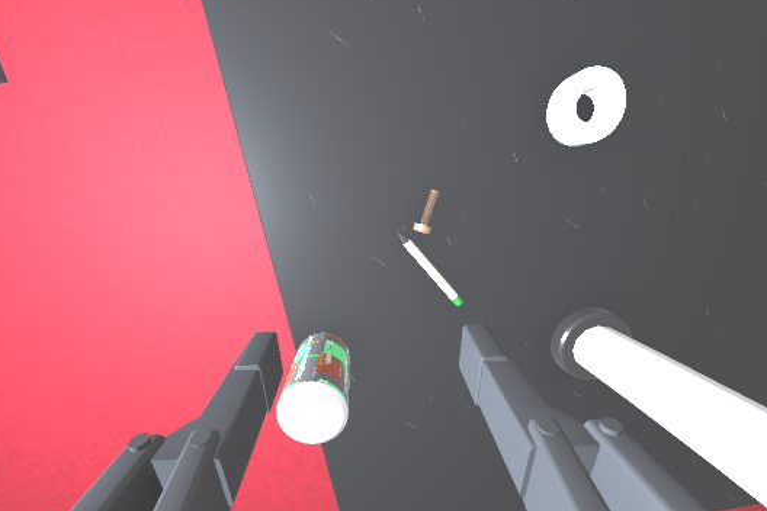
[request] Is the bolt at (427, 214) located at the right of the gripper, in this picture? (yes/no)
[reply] yes
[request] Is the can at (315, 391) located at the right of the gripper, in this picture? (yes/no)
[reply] no
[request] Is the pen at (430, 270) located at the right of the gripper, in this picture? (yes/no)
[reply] yes
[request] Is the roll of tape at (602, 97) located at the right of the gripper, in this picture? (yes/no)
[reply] yes
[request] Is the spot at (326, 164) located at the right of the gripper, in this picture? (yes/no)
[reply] no
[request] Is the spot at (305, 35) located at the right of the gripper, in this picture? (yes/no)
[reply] no
